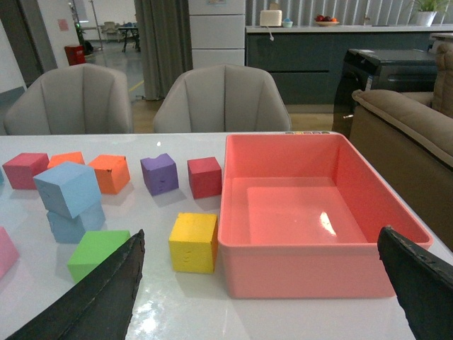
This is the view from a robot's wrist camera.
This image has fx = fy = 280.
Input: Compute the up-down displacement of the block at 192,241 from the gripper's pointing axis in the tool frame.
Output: 20.0 centimeters down
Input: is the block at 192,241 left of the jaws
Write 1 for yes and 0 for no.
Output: 1
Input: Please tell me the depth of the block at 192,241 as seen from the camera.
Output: 38.1 centimeters
